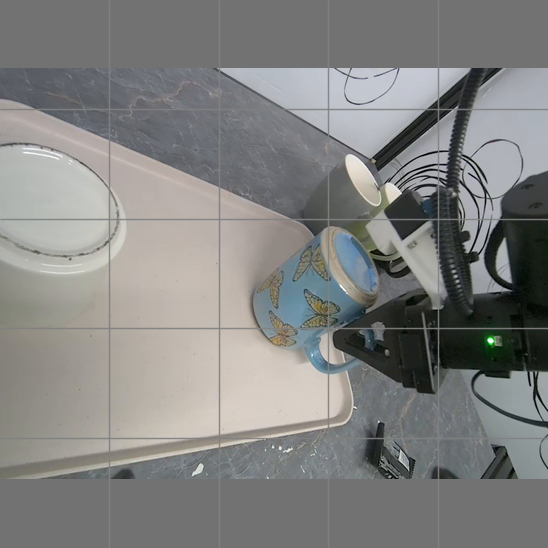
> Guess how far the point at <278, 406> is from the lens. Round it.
0.32 m.
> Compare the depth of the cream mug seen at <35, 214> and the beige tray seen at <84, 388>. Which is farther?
The beige tray.
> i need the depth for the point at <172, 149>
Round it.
0.39 m.
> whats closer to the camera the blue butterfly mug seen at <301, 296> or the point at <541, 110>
The blue butterfly mug seen at <301, 296>.
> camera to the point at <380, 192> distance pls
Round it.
0.48 m.
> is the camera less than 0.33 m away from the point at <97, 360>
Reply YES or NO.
YES.
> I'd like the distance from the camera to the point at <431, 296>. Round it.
0.24 m.
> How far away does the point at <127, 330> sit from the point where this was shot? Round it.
0.26 m.
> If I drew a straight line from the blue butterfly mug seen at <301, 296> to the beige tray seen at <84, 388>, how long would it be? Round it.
0.19 m.
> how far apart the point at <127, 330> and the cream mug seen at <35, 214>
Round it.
0.11 m.
